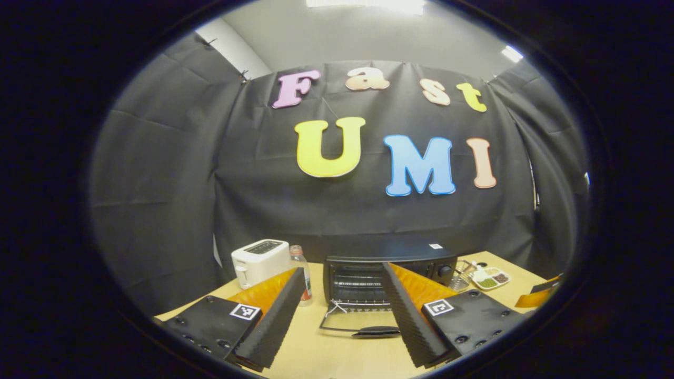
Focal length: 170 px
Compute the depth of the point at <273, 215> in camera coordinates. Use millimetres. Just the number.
812
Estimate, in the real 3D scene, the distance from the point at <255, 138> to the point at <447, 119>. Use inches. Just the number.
44.8
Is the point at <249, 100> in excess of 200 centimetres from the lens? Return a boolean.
false
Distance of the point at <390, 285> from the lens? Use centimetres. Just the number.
10.8
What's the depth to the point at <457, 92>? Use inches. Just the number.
28.8
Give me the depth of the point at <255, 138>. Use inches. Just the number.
34.2
